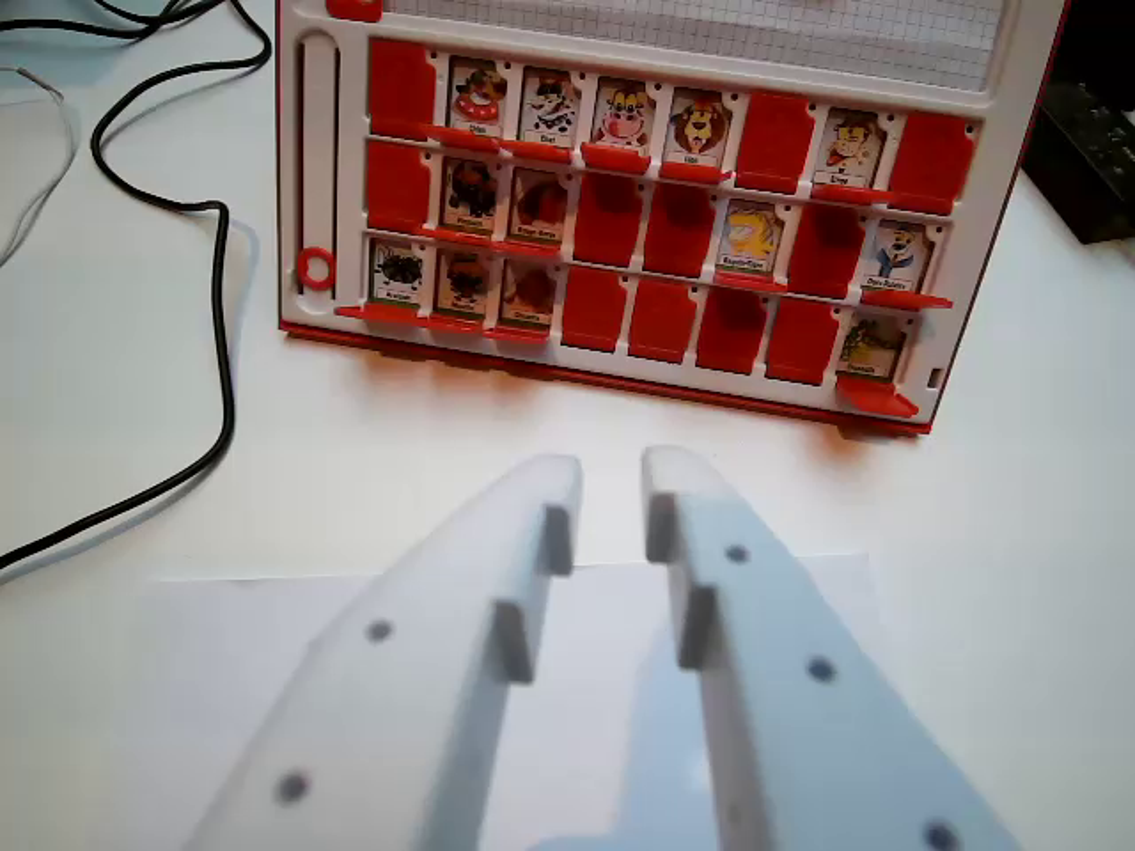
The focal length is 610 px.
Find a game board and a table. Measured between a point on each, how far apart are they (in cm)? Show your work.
Game board: at (320, 178), depth ≈ 27.1 cm
Table: at (142, 355), depth ≈ 29.3 cm
Offset across the image ≈ 12.0 cm
Depth offset = 29.3 - 27.1 = 2.2 cm
Distance = √(offset across the image² + depth offset²) = √(12.0² + 2.2²) = 12.2 cm
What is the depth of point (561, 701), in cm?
22.4
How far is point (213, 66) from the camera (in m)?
0.389
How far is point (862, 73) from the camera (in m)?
0.241
